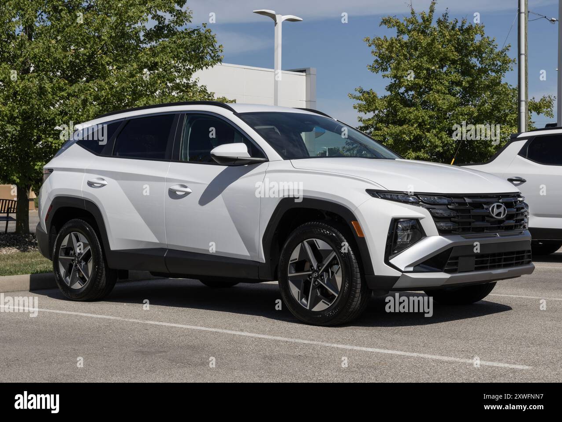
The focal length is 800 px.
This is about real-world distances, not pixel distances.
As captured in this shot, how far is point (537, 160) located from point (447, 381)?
7.77 meters

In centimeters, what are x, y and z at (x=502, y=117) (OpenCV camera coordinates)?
(770, -324, 2763)

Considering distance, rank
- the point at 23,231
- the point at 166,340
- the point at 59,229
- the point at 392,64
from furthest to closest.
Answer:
the point at 392,64, the point at 23,231, the point at 59,229, the point at 166,340

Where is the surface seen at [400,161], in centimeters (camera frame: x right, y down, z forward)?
(106, -44, 707)

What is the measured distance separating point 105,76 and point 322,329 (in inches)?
430

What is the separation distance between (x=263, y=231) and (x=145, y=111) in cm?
228

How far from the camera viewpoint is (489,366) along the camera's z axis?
5124 millimetres

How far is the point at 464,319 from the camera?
6.94 m

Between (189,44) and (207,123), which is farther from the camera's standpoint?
(189,44)

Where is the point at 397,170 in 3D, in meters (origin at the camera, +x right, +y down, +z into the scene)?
(0.96, -0.33, 6.51)

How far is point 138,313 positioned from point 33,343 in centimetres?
158

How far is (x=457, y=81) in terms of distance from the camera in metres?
27.8

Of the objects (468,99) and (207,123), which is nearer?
(207,123)

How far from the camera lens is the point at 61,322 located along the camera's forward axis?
7.21 metres

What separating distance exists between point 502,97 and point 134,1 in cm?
1512

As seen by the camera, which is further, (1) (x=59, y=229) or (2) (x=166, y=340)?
(1) (x=59, y=229)

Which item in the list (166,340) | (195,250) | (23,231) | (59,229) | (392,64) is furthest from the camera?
(392,64)

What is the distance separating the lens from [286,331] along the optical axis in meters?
6.43

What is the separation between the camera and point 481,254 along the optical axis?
21.3ft

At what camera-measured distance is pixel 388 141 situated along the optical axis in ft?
90.6

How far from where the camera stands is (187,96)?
692 inches

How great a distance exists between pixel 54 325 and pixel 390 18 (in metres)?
24.1

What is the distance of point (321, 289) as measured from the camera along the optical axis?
6.55 meters
